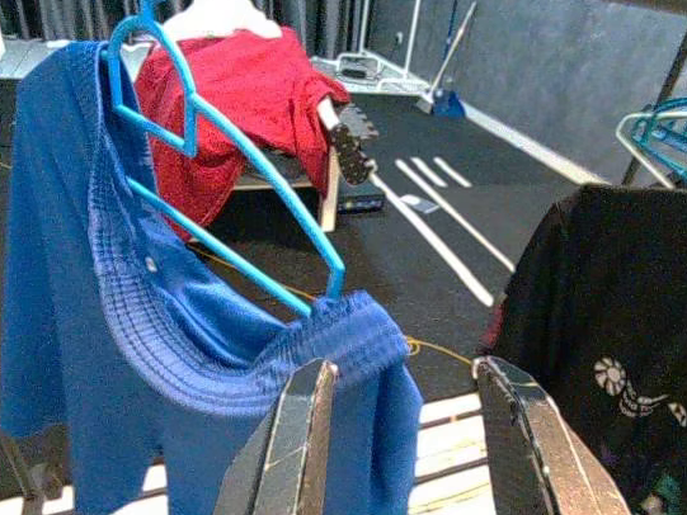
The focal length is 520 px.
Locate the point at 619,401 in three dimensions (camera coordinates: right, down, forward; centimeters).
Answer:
(24.6, 12.9, 44.3)

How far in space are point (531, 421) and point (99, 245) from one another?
0.213m

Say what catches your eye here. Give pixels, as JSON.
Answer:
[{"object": "blue hanger", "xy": [257, 159]}]

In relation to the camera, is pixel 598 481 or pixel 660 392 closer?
pixel 598 481

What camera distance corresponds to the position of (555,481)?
72 millimetres

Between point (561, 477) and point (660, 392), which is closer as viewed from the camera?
point (561, 477)

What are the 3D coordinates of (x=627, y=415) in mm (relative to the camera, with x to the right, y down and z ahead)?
(250, 139, 435)

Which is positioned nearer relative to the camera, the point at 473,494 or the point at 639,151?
the point at 639,151

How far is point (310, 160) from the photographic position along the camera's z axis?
4.518 feet

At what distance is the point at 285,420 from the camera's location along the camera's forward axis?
0.279ft

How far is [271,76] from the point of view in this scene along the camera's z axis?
1484mm

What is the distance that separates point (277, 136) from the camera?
4.394 feet

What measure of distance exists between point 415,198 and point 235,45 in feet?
2.837

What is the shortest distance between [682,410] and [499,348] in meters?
0.177

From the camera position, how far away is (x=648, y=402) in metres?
0.419

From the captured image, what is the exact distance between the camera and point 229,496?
7.5 cm

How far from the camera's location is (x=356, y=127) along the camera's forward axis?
1.476 meters

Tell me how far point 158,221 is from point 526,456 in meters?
0.222
